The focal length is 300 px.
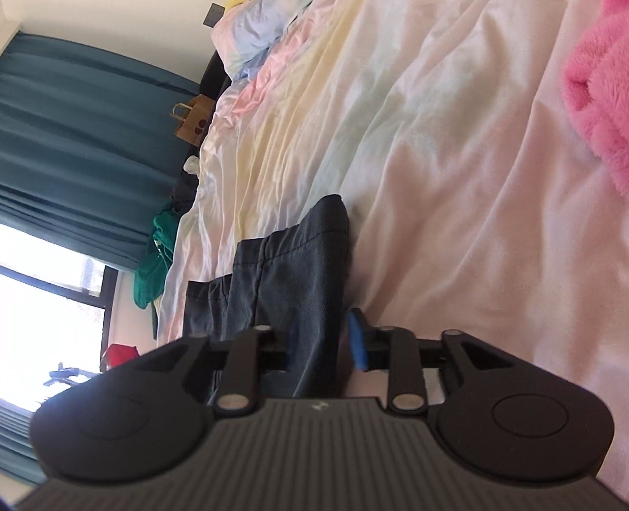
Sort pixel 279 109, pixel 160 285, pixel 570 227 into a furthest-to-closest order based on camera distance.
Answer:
pixel 160 285, pixel 279 109, pixel 570 227

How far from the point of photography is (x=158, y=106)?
1.590 metres

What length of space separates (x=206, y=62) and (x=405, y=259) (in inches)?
75.64

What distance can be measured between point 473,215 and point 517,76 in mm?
83

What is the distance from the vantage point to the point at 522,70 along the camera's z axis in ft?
0.352

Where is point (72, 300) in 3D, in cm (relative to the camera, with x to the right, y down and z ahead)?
(-157.9, 31.0, 148.0)

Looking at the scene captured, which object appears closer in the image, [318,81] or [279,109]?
[318,81]

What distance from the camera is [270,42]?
615mm

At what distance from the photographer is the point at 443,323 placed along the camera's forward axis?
0.132 meters

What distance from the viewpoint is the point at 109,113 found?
1.409 meters

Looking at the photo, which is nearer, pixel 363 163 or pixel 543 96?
pixel 543 96

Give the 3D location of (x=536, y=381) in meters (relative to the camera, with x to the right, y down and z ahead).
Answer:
(0.053, 0.031, 0.053)

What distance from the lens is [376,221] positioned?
17.7 centimetres

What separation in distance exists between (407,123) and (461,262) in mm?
99

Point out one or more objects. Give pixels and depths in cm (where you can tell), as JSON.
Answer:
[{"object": "stitched hem", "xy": [303, 234]}, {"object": "pale pastel sheet", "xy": [457, 176], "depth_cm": 13.8}, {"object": "green garment", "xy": [154, 257], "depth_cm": 149.7}, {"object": "paper bag", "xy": [194, 119], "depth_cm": 146.0}]

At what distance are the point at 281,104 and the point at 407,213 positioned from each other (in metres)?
0.355

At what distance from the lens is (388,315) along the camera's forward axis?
0.160 m

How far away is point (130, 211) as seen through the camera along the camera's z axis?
1519mm
